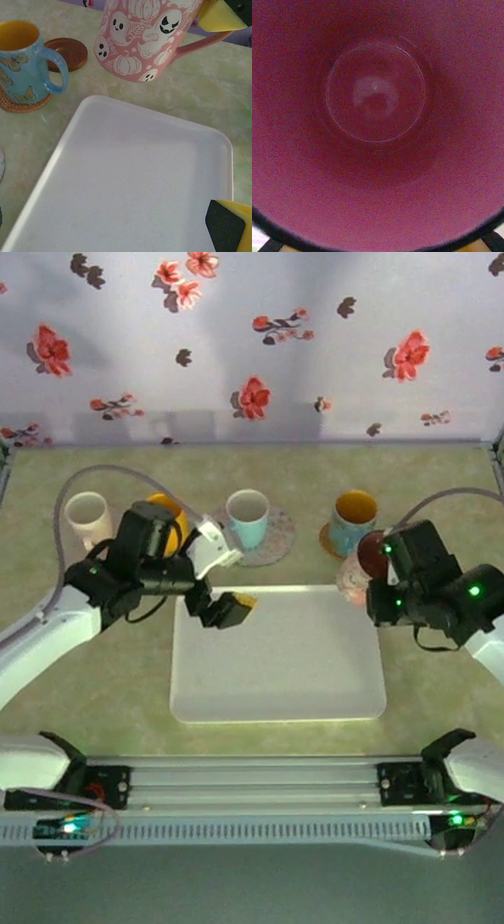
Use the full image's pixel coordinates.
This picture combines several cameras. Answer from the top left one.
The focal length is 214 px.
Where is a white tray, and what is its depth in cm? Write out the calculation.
Location: (143, 178)
Edges: (39, 177), (232, 177)
Span in the image = 232 − 39 = 193 px
True span ≈ 28.8 cm
Depth = focal length × true span / span in the image = 214 × 28.8 / 193 = 31.9 cm
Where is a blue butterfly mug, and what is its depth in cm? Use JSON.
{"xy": [22, 59], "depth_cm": 30.5}
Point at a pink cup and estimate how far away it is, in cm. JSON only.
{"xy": [143, 38], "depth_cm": 19.2}
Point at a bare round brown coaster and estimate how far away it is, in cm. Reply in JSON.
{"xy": [69, 53], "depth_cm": 47.3}
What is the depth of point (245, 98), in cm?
43.3
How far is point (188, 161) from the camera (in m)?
0.342
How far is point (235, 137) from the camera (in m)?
0.378
